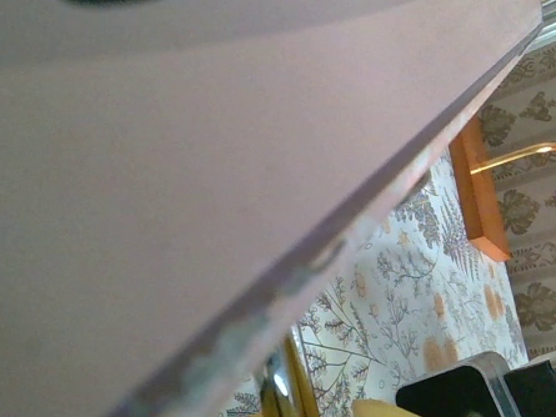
Prompt: how far away is point (545, 309) from the camera in this shot
In cm, please.
Response: 63.3 centimetres.

Prompt: how far away is point (486, 322) from the camera in this shot
In cm, please.
Response: 46.7 centimetres.

Prompt: how far away is point (467, 156) from the camera in this shot
In cm, please.
Response: 53.6 centimetres.

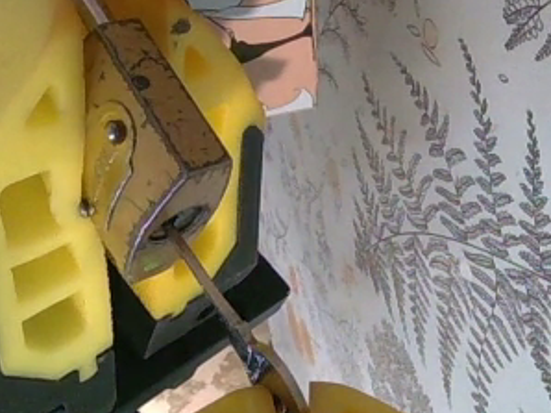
Prompt: how far away is point (67, 69) from the camera in this shot
In cm, please.
Response: 9.2 centimetres.

Prompt: how far away is point (452, 284) from the camera in this shot
In cm, please.
Response: 19.0 centimetres.

Prompt: how far away is point (496, 325) from the camera in this shot
In cm, please.
Response: 16.8 centimetres.

